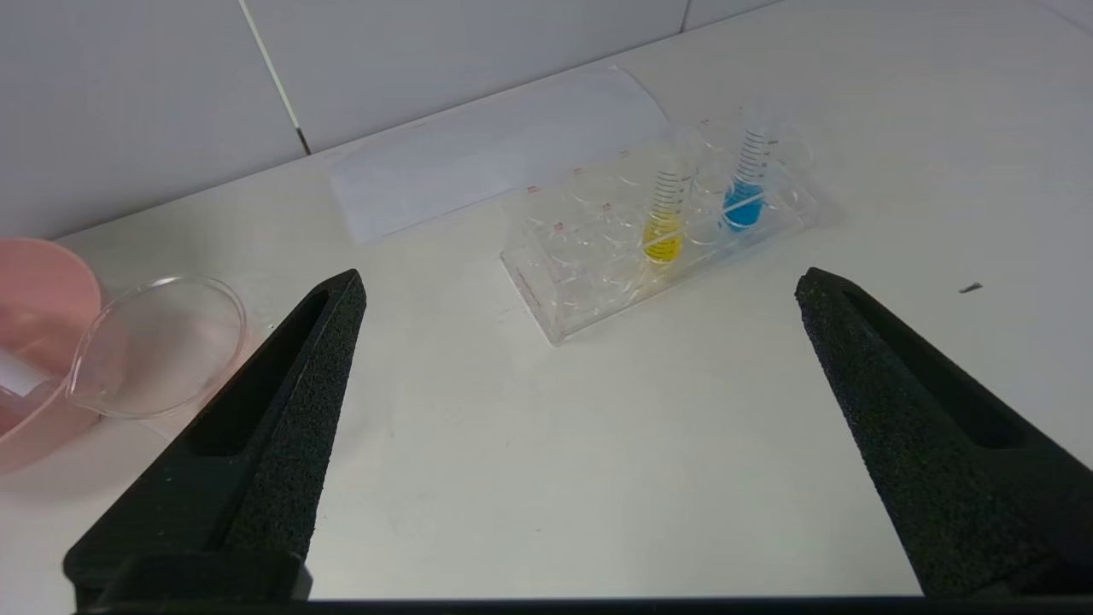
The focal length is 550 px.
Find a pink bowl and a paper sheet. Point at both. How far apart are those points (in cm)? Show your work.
Pink bowl: at (51, 297), depth ≈ 36.7 cm
Paper sheet: at (430, 167), depth ≈ 47.2 cm
Offset across the image ≈ 26.1 cm
Depth offset = 47.2 − 36.7 = 10.5 cm
Distance = √(offset across the image² + depth offset²) = √(26.1² + 10.5²) = 28.1 cm
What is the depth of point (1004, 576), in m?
0.066
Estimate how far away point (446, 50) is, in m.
0.470
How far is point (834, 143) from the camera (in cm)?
50.8
